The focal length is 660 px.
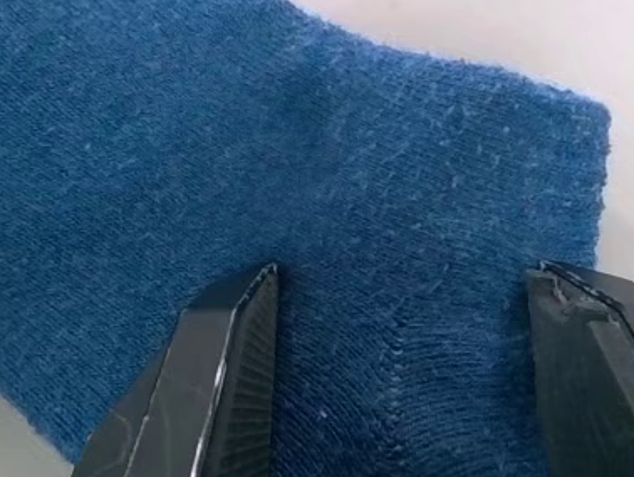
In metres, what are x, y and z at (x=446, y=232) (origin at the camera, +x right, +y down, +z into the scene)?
(0.018, -0.001, 0.092)

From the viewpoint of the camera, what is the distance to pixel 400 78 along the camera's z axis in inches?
3.79

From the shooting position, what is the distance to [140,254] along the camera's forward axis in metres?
0.10

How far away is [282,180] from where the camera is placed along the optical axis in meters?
0.10

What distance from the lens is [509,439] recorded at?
0.09 metres

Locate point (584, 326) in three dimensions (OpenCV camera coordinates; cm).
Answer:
(3.0, 1.0, 7.3)

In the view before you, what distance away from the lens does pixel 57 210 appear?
0.333 feet

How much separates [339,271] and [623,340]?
0.128 feet

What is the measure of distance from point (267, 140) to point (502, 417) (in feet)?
0.17

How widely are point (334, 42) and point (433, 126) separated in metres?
0.02

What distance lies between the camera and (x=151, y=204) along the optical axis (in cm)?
10.2

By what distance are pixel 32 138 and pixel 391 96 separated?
56mm

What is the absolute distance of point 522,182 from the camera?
0.09 metres

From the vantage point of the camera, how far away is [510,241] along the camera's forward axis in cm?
9.3

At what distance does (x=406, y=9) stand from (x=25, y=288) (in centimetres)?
8.6

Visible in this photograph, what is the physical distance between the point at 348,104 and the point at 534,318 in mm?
40

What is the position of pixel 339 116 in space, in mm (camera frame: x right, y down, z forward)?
(3, -18, 99)

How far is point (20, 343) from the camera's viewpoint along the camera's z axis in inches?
3.89
